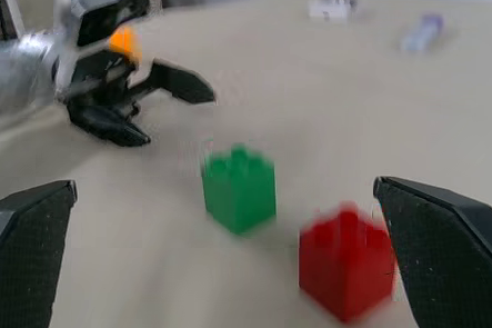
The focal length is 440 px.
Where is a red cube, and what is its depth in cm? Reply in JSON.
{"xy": [348, 259], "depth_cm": 18.0}
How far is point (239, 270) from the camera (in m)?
0.236
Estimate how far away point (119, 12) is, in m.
0.353
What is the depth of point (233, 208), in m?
0.248
